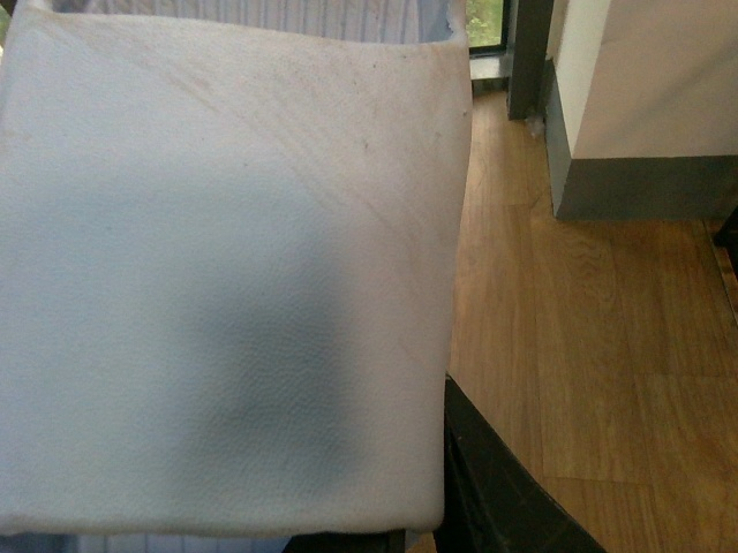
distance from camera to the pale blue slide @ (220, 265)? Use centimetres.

6.3 cm.

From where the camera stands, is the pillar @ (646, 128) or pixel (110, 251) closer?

Pixel (110, 251).

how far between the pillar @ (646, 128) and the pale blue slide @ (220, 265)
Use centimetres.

63.5 cm.

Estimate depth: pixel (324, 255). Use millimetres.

64 mm.

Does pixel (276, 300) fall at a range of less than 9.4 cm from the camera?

Yes.

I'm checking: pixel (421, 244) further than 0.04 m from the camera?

Yes.

